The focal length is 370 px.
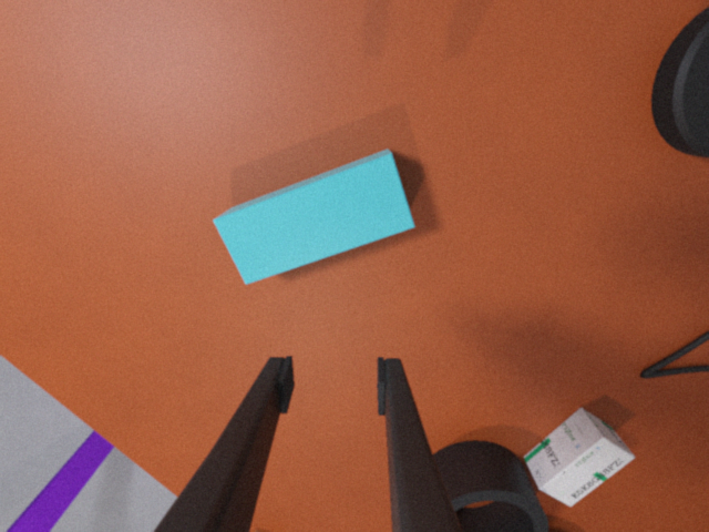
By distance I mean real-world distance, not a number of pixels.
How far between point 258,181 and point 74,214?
13.5 centimetres

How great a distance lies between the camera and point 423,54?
220 mm

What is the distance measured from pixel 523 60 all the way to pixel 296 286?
0.684 ft

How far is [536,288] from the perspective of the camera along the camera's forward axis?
27.4cm

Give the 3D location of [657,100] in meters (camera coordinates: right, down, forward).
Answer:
(0.182, -0.100, 0.221)

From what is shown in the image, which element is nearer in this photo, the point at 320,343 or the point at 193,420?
the point at 320,343

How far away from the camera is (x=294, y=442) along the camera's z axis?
0.335 m

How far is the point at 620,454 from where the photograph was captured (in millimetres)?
288

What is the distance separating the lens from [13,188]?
255mm

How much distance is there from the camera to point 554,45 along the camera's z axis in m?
0.217

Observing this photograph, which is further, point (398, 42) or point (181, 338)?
point (181, 338)

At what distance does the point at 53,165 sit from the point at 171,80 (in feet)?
0.339

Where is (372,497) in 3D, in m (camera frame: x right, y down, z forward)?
(0.018, 0.225, 0.358)

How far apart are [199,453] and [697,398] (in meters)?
0.437

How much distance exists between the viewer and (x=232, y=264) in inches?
10.70

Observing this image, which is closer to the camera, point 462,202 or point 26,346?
point 462,202

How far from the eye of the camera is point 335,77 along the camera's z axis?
225 mm
